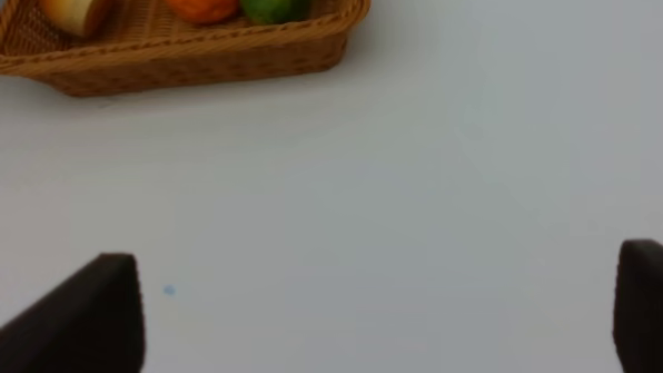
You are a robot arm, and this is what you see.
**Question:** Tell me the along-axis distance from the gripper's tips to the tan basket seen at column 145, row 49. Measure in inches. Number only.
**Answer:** 15.1

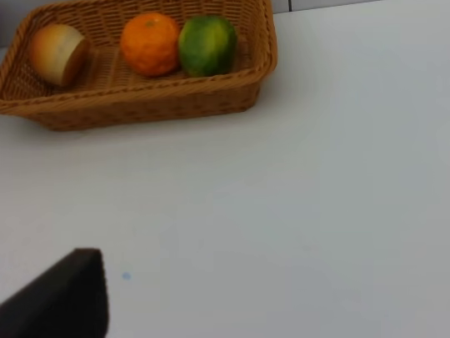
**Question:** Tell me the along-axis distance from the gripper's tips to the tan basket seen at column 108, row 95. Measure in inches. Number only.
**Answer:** 15.0

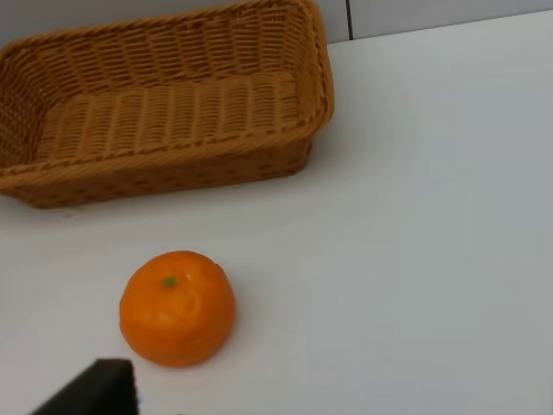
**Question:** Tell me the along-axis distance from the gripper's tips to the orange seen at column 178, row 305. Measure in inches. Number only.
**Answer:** 10.2

